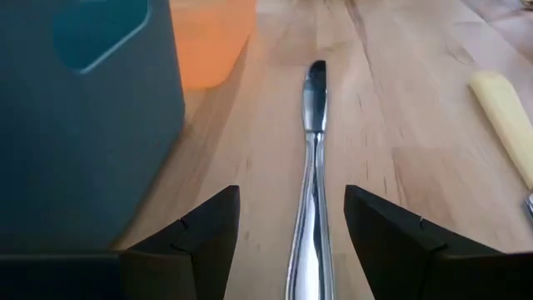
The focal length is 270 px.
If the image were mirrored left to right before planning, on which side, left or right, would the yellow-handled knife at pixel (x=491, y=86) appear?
Left
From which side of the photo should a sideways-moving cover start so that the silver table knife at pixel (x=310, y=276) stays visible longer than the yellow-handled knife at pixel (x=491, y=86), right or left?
Right
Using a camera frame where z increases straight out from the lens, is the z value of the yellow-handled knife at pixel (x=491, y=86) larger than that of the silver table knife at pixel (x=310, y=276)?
Yes
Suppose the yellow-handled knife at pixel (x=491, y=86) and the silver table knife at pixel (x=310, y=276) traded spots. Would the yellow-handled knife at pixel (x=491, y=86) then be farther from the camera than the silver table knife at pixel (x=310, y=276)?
No
